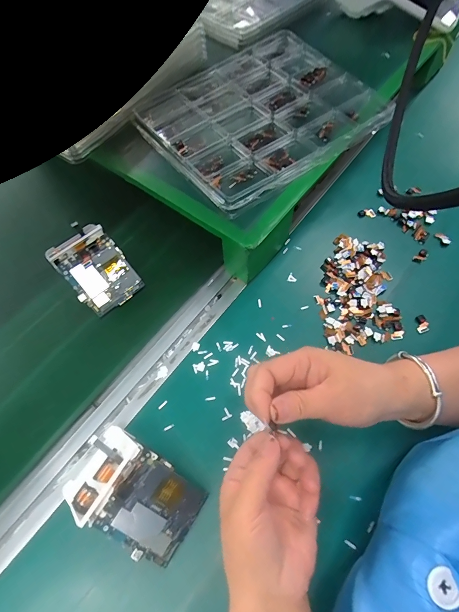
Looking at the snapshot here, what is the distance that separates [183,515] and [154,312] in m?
0.26

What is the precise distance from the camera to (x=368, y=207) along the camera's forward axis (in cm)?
49.3

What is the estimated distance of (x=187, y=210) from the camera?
39.0cm

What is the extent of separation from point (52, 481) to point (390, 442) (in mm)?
357

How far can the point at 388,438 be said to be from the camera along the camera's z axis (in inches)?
13.61

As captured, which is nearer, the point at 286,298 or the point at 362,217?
the point at 286,298

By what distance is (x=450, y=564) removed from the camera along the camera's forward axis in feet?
0.63

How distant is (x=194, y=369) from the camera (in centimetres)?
38.9

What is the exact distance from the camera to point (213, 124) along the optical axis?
43.2cm

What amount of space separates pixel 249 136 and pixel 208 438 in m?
0.37

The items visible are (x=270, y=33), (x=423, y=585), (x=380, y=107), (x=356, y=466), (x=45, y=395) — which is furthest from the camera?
(x=270, y=33)

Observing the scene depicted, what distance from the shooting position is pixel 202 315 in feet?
1.43

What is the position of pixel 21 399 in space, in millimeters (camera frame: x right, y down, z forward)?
(-245, 111, 396)

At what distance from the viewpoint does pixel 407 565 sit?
0.21 m

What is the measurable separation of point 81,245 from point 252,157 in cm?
23.7

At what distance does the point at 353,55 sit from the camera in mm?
603

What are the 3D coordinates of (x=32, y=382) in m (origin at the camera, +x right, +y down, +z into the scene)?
(-0.238, 0.092, 0.406)

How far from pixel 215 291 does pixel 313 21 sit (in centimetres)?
52.1

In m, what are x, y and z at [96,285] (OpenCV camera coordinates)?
(-0.163, -0.025, 0.414)

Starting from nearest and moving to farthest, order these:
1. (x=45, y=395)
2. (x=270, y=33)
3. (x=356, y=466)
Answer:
1. (x=356, y=466)
2. (x=45, y=395)
3. (x=270, y=33)

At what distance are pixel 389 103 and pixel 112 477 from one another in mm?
547

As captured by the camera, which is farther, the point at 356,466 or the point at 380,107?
the point at 380,107

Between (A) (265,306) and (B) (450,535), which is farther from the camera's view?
(A) (265,306)
